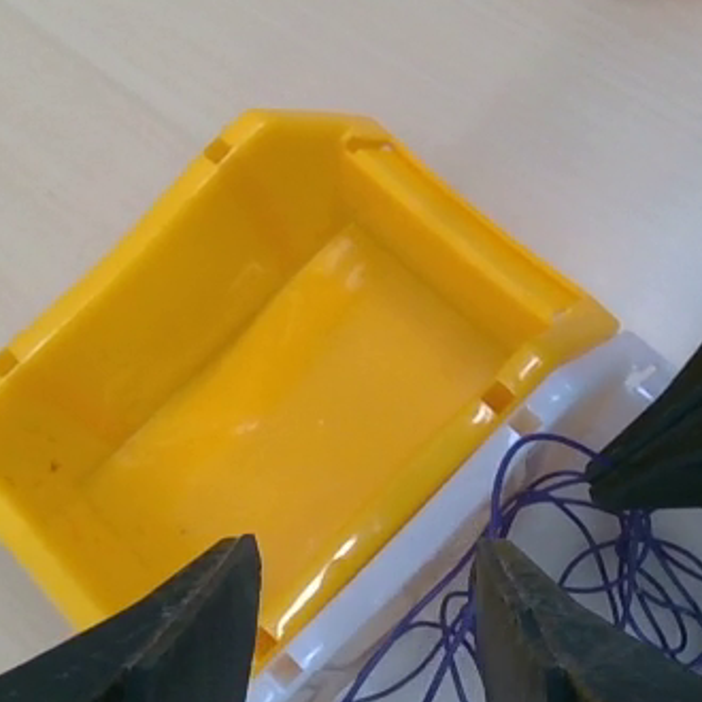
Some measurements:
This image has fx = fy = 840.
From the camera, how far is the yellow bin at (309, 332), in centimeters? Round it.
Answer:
31
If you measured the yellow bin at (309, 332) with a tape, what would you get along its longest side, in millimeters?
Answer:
172
